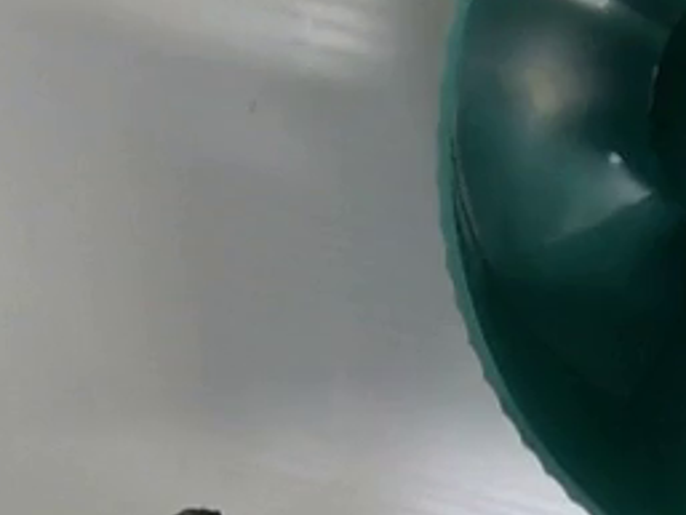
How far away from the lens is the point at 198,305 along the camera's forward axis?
245 mm

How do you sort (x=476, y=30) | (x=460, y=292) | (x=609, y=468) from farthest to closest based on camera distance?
(x=476, y=30) → (x=609, y=468) → (x=460, y=292)

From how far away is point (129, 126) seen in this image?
0.236m

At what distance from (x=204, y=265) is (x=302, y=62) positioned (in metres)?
0.050

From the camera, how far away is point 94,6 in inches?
9.09

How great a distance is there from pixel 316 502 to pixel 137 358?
54 mm

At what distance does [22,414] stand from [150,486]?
0.033m

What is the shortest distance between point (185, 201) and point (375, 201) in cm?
4.1

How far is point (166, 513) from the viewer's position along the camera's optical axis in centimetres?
25.8

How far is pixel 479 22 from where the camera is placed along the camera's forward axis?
0.202 meters

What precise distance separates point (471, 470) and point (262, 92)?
0.327ft

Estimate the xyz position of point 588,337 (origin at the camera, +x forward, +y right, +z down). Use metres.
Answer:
(0.218, 0.052, 0.017)

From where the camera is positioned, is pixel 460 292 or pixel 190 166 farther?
pixel 190 166

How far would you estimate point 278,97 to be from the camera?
0.762 feet

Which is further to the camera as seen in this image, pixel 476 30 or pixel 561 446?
pixel 476 30

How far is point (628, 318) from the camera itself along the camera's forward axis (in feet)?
0.710

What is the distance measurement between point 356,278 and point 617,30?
79 millimetres

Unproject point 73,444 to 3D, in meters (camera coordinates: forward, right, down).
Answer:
(0.255, -0.062, 0.044)

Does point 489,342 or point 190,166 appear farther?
point 190,166

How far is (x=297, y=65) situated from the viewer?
23.0cm

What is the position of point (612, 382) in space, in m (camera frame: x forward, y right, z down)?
(0.217, 0.057, 0.026)

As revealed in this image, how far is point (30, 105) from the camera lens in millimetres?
237

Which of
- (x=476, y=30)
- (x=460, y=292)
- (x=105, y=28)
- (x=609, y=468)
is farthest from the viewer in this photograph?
(x=105, y=28)
